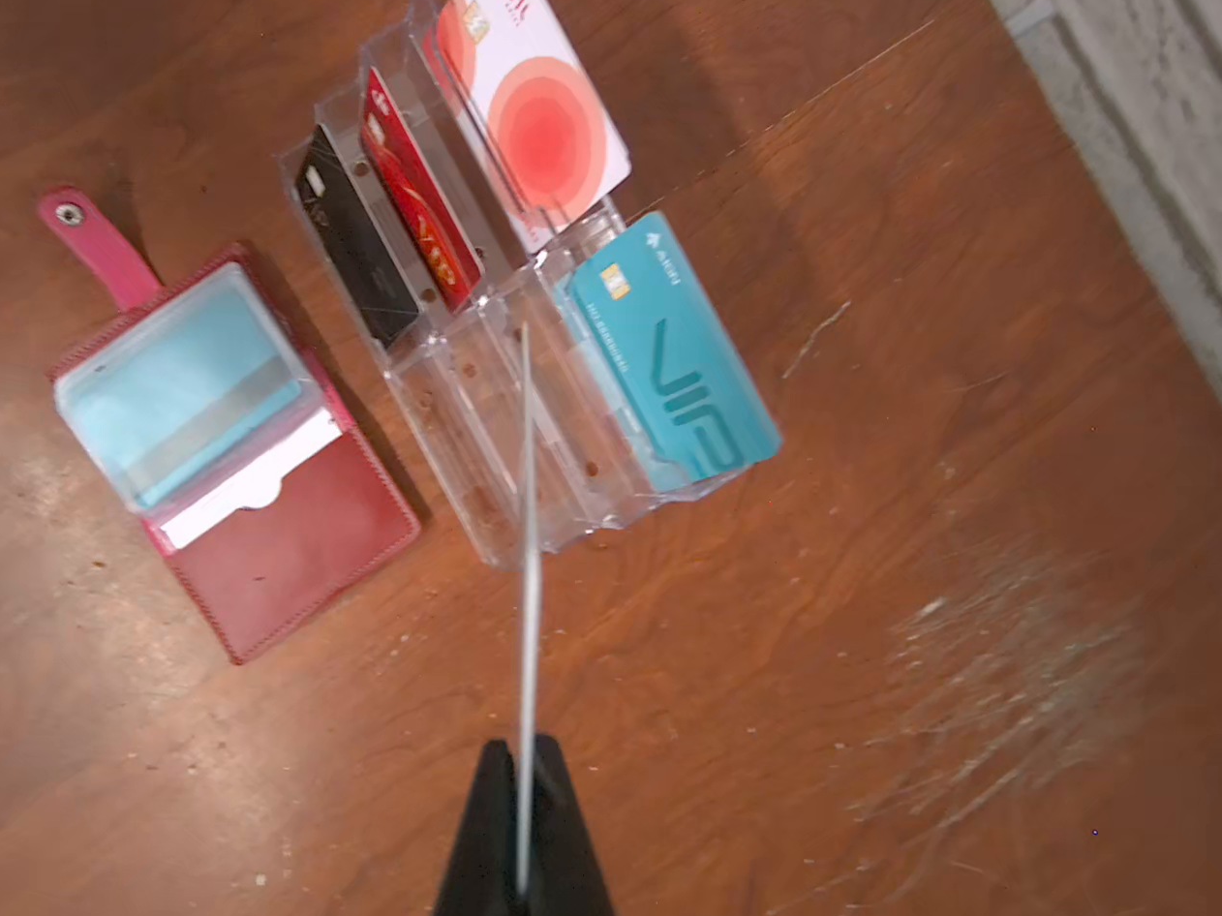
In the image, should the red cover @ [261, 572] move up or down to reach the teal credit card @ [636, 290]?
up
which direction does the teal credit card @ [636, 290] need to be dragged to reach the red cover @ [261, 572], right or left?
left
